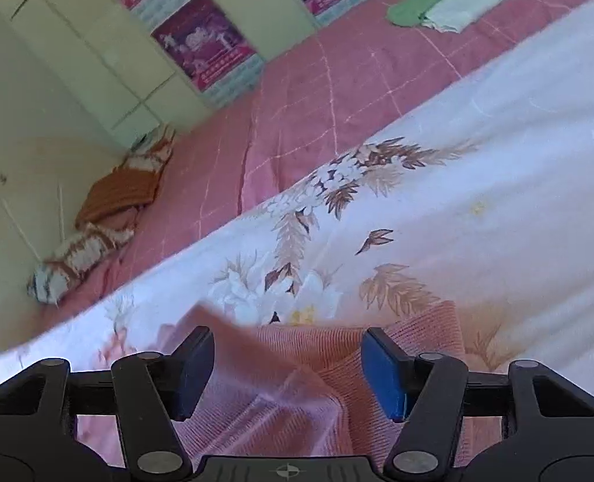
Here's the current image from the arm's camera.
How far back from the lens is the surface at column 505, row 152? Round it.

Somewhere near 22 centimeters.

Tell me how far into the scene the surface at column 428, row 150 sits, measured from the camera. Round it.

About 26 centimeters from the camera.

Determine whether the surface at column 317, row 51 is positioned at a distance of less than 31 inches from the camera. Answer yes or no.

No.

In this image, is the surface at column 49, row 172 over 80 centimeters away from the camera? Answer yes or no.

Yes.

